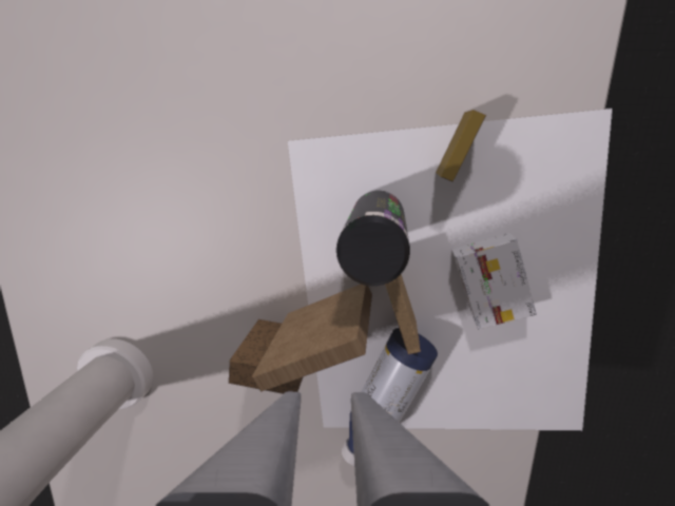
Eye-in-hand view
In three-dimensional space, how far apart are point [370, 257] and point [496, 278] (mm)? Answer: 166
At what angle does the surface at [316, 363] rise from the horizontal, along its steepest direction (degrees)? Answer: 0
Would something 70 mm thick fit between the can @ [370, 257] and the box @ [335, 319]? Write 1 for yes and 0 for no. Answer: 0
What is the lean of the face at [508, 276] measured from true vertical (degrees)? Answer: 90
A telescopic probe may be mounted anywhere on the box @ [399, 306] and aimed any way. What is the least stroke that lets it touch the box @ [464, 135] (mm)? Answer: 87
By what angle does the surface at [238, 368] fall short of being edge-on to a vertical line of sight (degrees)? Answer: 89
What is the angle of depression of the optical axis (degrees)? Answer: 72
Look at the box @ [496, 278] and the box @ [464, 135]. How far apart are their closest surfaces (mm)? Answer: 73
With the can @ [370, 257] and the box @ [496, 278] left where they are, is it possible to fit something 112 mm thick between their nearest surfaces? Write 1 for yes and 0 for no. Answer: 0
